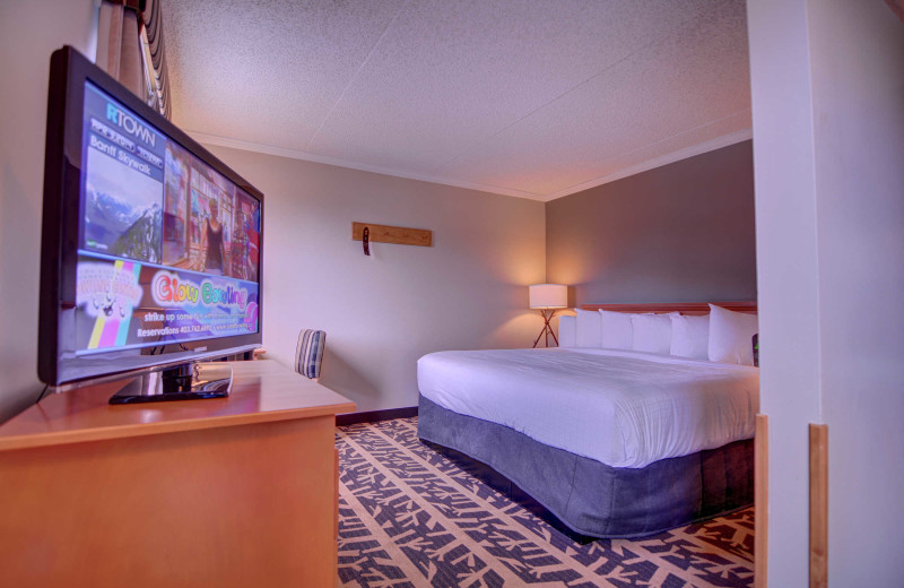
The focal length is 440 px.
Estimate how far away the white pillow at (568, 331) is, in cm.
487.5
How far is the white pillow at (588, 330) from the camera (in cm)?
453.5
